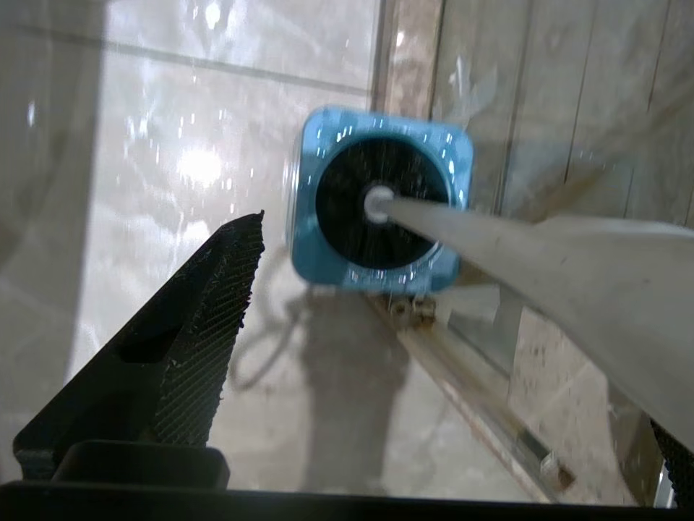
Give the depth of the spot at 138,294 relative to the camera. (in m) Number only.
0.427
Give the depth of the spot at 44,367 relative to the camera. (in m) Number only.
0.426
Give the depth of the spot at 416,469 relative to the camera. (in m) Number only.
0.504
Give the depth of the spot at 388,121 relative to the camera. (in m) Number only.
0.262
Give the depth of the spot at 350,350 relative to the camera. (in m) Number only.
0.468
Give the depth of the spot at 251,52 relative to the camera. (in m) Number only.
0.410
